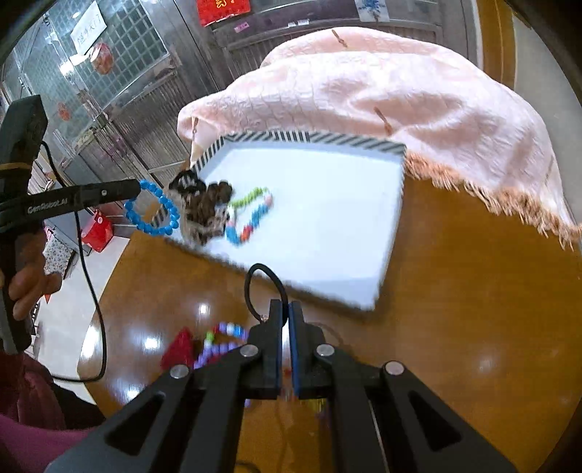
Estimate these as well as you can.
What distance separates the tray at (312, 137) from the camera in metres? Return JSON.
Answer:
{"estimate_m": 0.307}
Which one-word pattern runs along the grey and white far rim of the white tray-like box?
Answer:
Stripes
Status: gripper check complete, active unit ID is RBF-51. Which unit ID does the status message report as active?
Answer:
RBF-51
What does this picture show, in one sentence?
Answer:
A glossy brown wooden table holds a white tray-like box with beaded bands and a brown bunched item in it, next to a pale pink fringed cloth, while a black gripper on the left holds a blue beaded loop.
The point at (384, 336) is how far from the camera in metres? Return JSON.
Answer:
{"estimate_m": 0.175}
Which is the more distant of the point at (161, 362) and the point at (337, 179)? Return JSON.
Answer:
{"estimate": "point at (337, 179)"}
